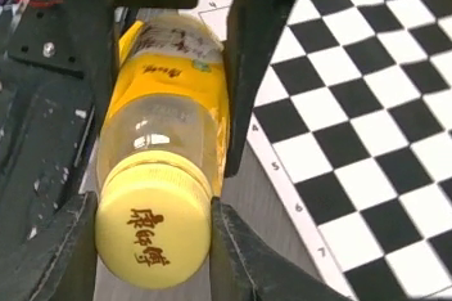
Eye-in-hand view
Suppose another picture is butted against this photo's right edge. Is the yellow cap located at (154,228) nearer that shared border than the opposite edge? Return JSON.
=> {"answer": "no"}
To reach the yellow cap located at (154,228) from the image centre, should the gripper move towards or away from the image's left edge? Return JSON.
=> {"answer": "towards"}
